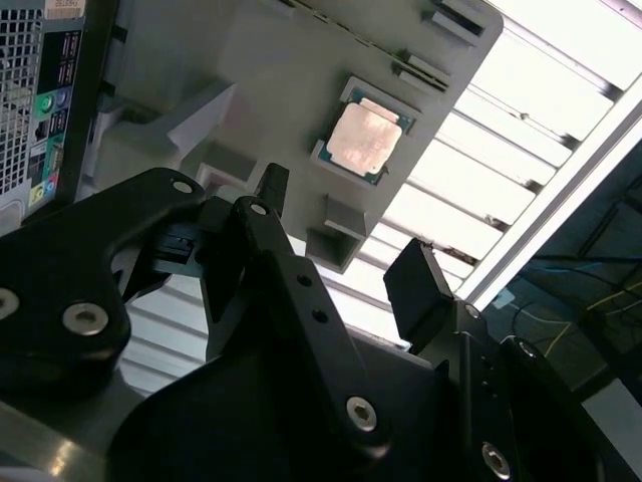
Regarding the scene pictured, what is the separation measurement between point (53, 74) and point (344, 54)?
7.13 inches

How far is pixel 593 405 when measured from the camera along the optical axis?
1.600 meters

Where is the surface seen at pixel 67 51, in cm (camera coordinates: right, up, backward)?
(-15.6, 11.6, -24.2)

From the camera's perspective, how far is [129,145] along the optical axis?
155 millimetres

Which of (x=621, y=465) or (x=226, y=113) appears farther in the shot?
(x=226, y=113)

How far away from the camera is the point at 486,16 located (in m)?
0.230

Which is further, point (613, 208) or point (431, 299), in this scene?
point (613, 208)

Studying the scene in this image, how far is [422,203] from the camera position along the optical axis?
0.320 m

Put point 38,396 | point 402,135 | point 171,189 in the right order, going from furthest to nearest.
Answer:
point 402,135 > point 171,189 > point 38,396

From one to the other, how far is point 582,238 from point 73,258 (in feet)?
4.692

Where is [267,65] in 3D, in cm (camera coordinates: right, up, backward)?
(-3.5, 11.6, -26.6)

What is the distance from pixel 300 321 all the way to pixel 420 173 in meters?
0.255

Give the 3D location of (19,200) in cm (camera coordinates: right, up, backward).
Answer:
(-20.0, 2.6, -26.1)

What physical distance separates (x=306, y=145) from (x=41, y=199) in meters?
0.199

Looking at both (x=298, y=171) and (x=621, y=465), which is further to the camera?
(x=298, y=171)

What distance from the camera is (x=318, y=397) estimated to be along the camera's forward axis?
0.202 ft

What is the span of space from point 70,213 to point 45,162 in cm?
24.5

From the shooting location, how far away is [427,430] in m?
0.074

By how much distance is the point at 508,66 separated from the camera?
26.7cm

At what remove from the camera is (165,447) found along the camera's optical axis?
0.176ft

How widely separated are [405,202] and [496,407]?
25.1 cm

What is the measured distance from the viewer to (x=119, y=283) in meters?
0.082

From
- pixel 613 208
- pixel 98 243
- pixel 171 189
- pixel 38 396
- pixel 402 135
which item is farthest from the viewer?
pixel 613 208
